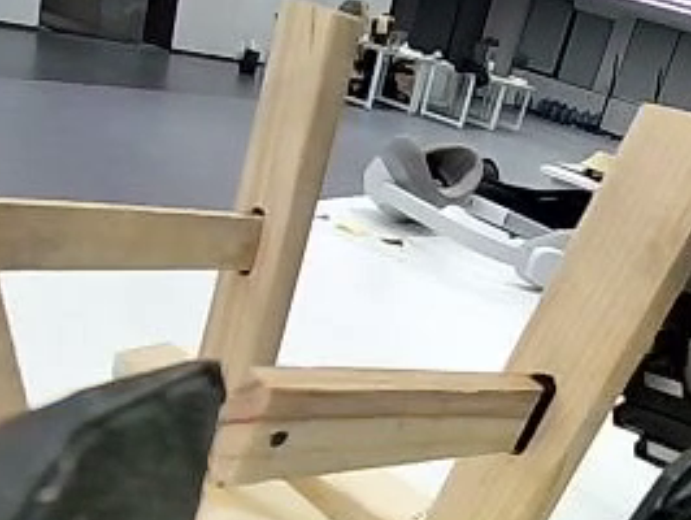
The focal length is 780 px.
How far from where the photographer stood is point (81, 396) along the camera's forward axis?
0.079m

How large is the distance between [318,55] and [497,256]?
1.967 feet

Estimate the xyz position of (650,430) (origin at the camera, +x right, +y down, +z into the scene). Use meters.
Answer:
(0.129, 0.072, 0.317)

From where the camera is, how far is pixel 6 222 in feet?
0.842

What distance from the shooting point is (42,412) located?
7.6 centimetres

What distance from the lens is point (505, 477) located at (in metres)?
0.249

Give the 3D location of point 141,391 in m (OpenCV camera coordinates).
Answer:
(-0.021, 0.014, 0.083)

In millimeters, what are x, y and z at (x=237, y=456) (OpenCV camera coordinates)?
(-24, 45, 177)

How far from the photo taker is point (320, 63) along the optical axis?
0.344m

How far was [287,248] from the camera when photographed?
0.350 metres

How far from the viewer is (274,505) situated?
345 millimetres

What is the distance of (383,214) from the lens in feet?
3.392

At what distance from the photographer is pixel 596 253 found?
24.1cm

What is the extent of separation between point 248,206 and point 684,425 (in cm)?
20.9
